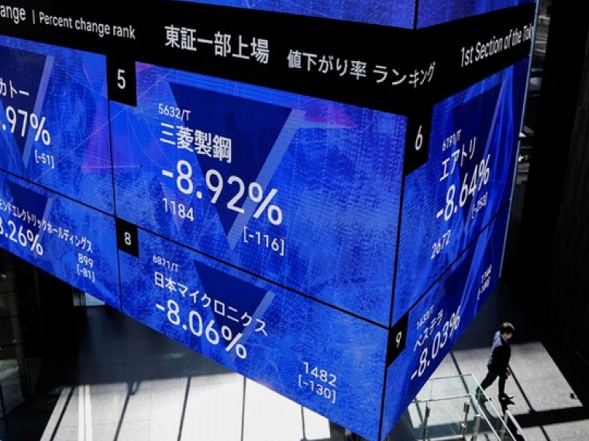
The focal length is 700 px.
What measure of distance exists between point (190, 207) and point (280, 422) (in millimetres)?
7567

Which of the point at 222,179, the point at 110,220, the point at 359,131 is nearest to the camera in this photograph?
the point at 359,131

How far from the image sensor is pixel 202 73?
3.95 m

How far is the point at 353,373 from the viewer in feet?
12.7

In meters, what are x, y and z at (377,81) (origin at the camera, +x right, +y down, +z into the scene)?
(0.38, -0.64, 3.21)

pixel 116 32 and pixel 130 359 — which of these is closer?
pixel 116 32

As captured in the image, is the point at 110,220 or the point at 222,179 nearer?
the point at 222,179

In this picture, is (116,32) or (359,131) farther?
(116,32)

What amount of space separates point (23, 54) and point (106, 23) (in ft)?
3.35

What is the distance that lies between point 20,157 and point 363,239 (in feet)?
10.6

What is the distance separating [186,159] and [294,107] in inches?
37.2

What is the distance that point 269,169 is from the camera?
3.80 meters

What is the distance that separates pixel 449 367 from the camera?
492 inches

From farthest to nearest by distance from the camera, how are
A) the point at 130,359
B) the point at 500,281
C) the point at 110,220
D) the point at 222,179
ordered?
the point at 500,281, the point at 130,359, the point at 110,220, the point at 222,179

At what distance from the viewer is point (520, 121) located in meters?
5.28

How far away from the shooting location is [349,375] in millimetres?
3896

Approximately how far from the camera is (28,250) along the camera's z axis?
228 inches

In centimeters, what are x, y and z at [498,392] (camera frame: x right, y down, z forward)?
(332, 280, 1139)

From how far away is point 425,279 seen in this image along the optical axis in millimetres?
3910

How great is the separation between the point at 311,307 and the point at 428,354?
1024 mm

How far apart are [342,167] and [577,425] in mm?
9339

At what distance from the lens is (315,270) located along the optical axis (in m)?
3.77

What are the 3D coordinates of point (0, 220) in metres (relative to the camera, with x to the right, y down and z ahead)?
(-2.51, 0.00, 5.99)
